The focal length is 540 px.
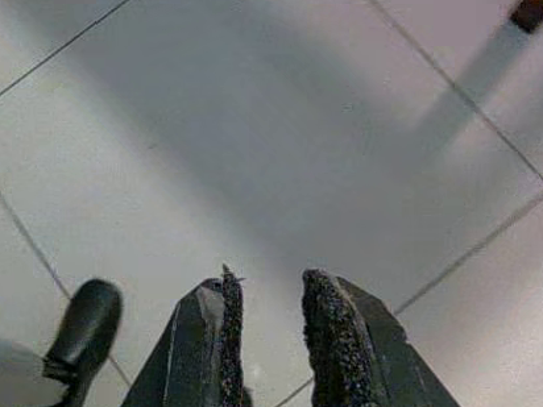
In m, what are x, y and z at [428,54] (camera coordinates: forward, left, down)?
(0.747, -0.208, -0.199)

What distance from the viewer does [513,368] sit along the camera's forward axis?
639mm

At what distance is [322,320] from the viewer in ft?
0.305

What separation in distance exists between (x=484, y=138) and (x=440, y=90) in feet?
0.278

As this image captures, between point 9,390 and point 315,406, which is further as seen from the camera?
point 9,390

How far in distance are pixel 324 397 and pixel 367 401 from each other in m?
0.013

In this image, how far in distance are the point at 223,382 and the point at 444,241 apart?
0.643m

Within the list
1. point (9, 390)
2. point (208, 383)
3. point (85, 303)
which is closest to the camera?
point (208, 383)

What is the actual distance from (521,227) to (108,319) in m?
0.520

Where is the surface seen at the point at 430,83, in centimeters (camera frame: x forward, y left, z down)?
(73.5, -20.7, -15.8)

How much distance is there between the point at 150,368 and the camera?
0.260 ft

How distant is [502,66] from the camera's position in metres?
0.746

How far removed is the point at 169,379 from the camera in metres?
0.075

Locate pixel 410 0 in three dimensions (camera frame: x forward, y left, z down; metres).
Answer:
(0.769, -0.189, -0.279)

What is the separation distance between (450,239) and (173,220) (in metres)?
0.346

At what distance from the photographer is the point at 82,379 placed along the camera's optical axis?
0.608m

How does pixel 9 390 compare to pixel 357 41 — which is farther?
pixel 357 41

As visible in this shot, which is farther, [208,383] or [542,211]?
[542,211]

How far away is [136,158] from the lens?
2.328ft

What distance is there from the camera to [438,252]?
2.216 ft

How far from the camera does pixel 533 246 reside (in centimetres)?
68.2

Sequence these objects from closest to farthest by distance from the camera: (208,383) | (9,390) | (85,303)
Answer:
(208,383), (9,390), (85,303)

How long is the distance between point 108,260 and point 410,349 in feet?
2.057
